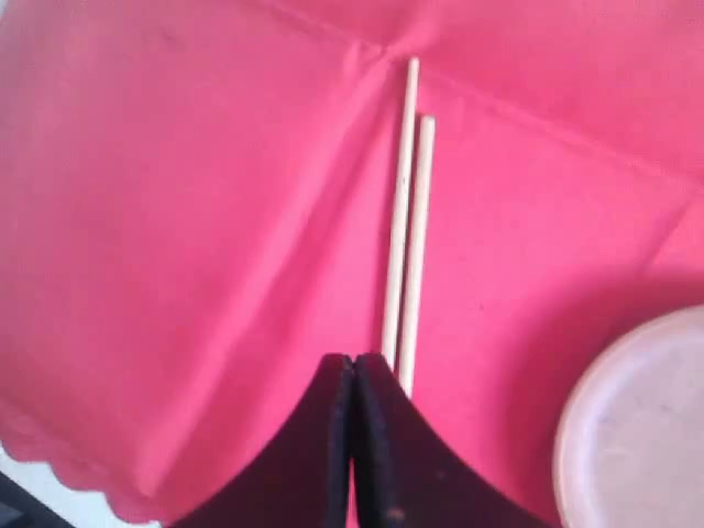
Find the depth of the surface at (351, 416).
About 97 millimeters.
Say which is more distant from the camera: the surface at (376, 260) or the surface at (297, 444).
The surface at (376, 260).
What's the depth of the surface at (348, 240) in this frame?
About 275 millimeters.
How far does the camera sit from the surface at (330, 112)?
About 279 millimeters.
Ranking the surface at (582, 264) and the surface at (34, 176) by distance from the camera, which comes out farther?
The surface at (34, 176).
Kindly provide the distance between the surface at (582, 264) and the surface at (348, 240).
About 112 millimeters.
